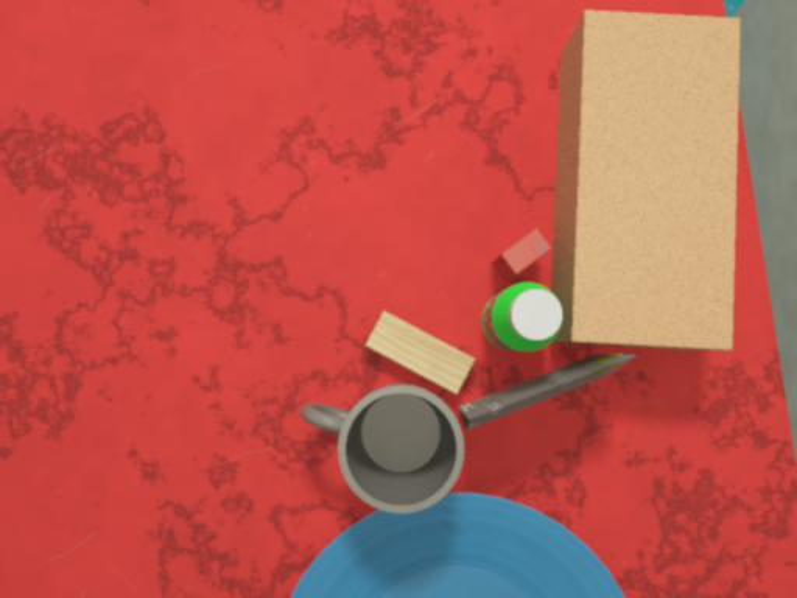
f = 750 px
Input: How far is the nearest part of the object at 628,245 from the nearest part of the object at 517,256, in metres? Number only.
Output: 0.01
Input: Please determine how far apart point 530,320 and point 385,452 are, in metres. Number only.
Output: 0.16
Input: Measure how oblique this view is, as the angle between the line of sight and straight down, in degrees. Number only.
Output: 4
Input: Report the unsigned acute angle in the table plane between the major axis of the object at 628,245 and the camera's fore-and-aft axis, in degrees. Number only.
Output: 4
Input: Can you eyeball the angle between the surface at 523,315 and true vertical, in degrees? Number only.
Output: 90
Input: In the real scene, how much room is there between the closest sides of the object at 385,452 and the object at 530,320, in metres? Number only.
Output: 0.05
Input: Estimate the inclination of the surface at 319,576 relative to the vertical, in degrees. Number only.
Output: 70
